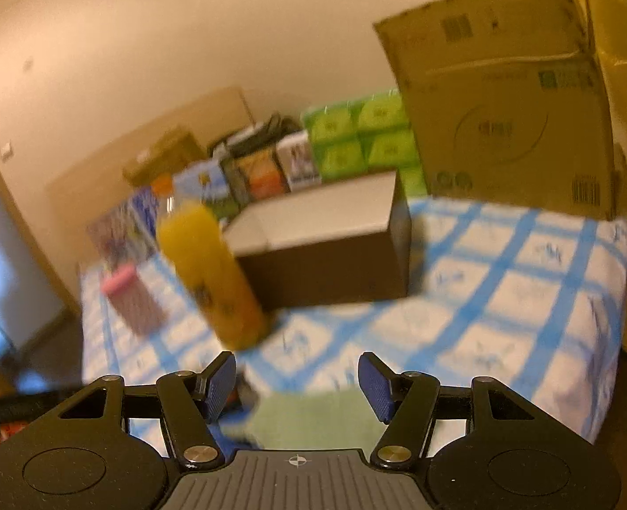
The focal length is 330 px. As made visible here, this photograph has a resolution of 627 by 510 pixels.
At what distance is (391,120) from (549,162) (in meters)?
0.35

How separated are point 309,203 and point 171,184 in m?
0.29

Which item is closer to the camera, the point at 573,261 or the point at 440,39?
the point at 573,261

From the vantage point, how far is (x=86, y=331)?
75.3 centimetres

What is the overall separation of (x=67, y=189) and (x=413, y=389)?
77.04 inches

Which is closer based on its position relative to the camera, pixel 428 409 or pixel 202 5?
pixel 428 409

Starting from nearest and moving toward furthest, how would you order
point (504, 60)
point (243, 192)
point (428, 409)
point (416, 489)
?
1. point (416, 489)
2. point (428, 409)
3. point (504, 60)
4. point (243, 192)

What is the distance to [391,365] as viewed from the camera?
359 millimetres

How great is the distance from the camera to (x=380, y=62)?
3.754ft

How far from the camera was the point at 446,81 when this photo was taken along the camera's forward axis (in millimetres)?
501

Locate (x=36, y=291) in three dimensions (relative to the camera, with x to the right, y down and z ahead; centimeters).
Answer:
(-247.4, 27.4, 217.1)

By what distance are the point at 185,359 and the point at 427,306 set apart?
15.42 inches

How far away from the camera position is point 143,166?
1502mm

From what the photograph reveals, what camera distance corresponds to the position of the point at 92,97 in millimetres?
1432

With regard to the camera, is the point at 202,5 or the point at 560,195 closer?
the point at 560,195

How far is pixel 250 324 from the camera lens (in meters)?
0.47

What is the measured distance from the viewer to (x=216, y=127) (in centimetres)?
189.3

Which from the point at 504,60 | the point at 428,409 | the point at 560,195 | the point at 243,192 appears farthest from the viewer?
the point at 243,192

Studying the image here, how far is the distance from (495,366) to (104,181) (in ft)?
6.24

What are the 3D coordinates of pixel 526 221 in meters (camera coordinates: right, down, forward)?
(0.369, -0.064, 0.487)

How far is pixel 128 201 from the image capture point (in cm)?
99.0

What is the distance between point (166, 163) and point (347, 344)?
1523 mm

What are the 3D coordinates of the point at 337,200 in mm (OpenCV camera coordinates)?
(43, -97, 582)
